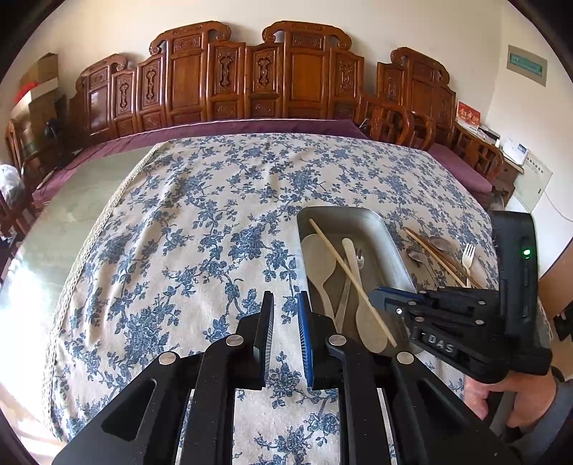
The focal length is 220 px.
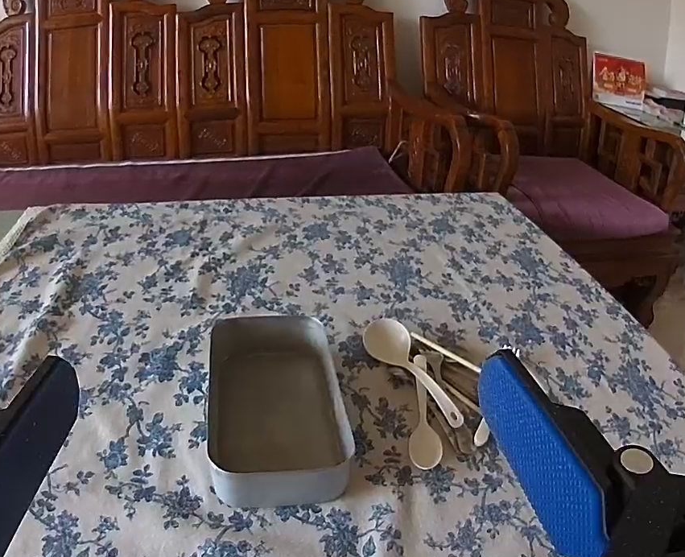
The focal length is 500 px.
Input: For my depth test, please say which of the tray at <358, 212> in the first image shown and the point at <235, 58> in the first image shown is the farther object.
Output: the point at <235, 58> in the first image shown
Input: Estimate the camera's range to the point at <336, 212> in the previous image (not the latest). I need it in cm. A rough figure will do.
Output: approximately 30 centimeters
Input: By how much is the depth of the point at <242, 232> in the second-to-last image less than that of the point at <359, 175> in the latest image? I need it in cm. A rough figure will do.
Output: 104 centimeters
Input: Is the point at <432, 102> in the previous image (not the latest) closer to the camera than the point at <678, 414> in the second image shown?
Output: no
